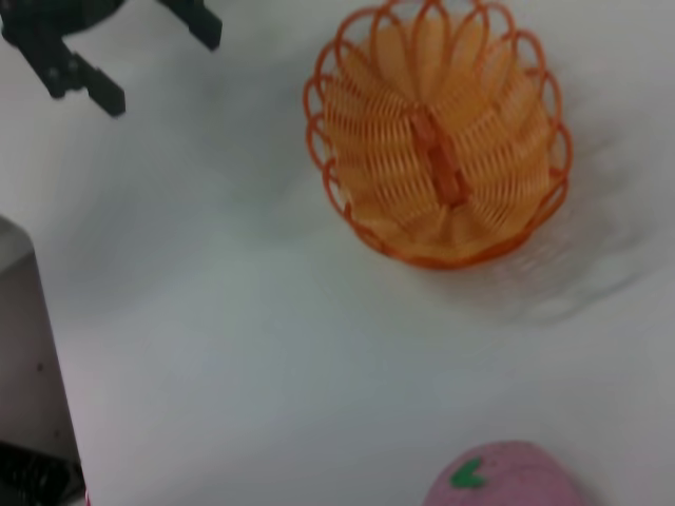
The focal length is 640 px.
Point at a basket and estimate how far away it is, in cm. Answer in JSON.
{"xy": [446, 176], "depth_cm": 34.5}
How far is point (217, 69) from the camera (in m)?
0.474
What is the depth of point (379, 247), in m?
0.353
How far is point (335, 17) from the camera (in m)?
0.463
